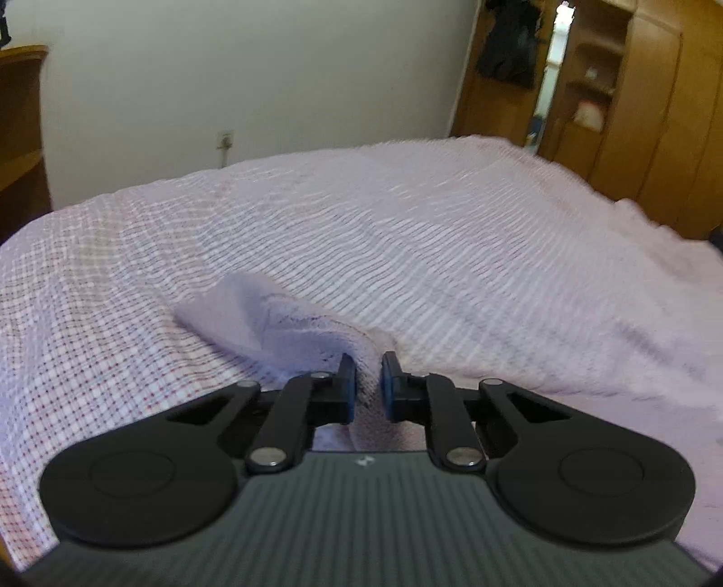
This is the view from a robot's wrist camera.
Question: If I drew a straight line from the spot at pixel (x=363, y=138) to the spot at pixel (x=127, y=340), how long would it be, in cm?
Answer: about 207.9 centimetres

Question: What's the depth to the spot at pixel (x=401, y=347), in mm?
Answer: about 261 millimetres

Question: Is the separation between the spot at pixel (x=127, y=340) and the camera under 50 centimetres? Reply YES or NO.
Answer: YES

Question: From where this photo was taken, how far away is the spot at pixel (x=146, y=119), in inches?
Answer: about 38.0 inches

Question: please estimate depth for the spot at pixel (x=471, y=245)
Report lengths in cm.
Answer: about 41.2 centimetres

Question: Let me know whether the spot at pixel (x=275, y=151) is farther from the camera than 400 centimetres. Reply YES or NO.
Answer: NO

